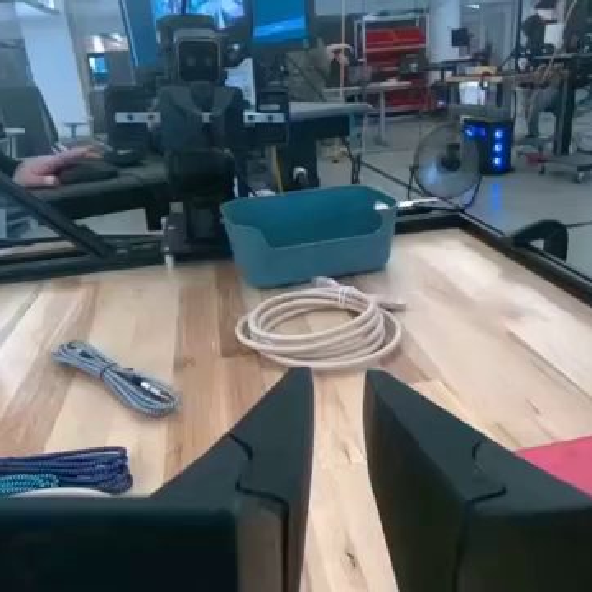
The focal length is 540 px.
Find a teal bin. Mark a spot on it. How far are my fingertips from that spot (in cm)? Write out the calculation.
Where the fingertips would meet: at (341, 392), depth ≈ 10.9 cm
Teal bin: at (347, 239), depth ≈ 60.5 cm
Ahead = object depth - fingertip depth = 60.5 - 10.9 = 49.6 cm
Right of the fingertips ≈ 5.5 cm
Down from the fingertips ≈ -8.9 cm
Distance = √(ahead² + right² + down²) = √(49.6² + 5.5² + (-8.9)²) = 50.7 cm
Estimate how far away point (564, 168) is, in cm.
477.5
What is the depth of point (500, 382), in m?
0.407
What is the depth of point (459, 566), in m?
0.062
